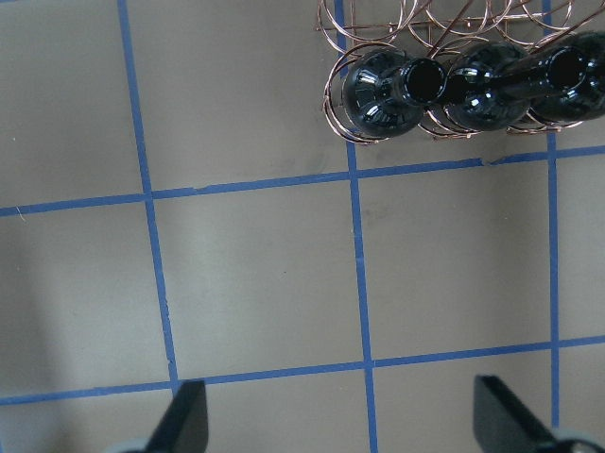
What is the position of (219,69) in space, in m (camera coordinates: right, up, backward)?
(-0.100, 0.176, -0.497)

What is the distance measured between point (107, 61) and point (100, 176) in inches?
5.17

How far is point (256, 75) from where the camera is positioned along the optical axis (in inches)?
19.64

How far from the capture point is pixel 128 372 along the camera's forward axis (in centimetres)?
54.8

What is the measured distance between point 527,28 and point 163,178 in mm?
454

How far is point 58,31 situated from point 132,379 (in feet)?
1.387

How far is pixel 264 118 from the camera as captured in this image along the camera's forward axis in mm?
506

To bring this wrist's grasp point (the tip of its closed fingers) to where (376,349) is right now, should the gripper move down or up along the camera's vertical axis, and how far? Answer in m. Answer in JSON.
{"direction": "down", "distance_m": 0.098}

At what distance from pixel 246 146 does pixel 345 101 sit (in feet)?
0.597

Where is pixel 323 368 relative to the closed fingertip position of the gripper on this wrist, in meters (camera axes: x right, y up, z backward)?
(0.009, -0.122, -0.390)

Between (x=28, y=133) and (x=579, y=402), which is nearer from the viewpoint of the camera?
(x=28, y=133)

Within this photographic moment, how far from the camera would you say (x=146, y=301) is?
536 mm

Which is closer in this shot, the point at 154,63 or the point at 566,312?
the point at 154,63

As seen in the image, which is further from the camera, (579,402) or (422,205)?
(579,402)

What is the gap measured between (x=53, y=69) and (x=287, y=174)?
0.956 feet

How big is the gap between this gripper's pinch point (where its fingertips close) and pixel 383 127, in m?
0.239

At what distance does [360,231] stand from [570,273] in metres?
0.265

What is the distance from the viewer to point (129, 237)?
52.4 centimetres

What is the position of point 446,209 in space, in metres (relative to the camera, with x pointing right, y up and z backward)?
(0.166, 0.018, -0.523)

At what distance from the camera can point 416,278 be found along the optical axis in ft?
1.755

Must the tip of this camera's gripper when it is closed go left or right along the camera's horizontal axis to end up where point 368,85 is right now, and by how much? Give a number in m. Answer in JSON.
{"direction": "right", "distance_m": 0.036}

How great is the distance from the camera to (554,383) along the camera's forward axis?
55.7 cm

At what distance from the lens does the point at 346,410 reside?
0.558 metres

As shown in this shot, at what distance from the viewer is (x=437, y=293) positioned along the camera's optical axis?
53.8 centimetres

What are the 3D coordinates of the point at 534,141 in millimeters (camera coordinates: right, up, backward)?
(267, 98, -514)
